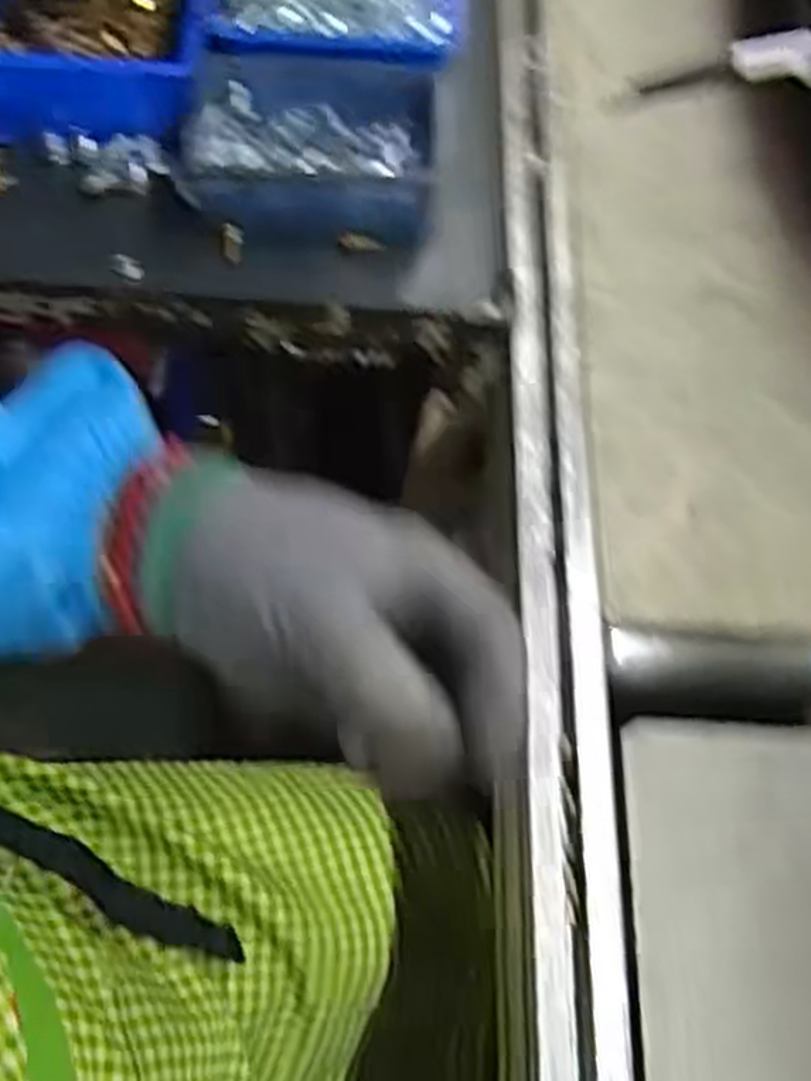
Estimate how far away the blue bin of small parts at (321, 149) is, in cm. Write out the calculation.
Endpoints: (175, 149), (436, 149)
True size ~ 15.3 cm
Size in the image = 436 - 175 = 261 px
Focal length ~ 1030 px
Depth = focal length * true size / size in the image = 1030 * 15.3 / 261 = 60.4 cm
